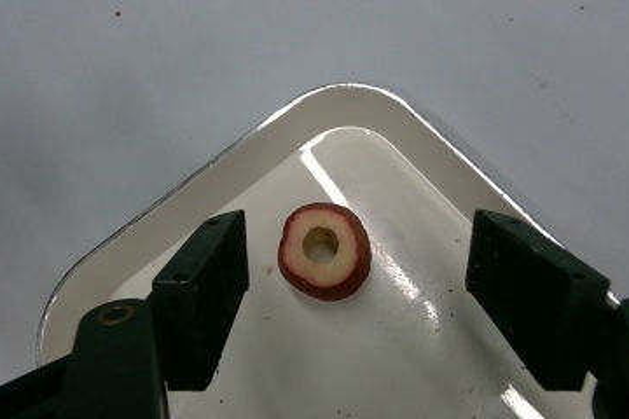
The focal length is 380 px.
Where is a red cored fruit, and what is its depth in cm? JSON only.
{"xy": [324, 247], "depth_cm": 12.6}
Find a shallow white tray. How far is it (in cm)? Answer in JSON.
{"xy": [397, 353], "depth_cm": 12.1}
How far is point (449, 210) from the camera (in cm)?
13.4
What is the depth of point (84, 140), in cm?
17.2
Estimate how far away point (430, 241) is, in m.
0.132
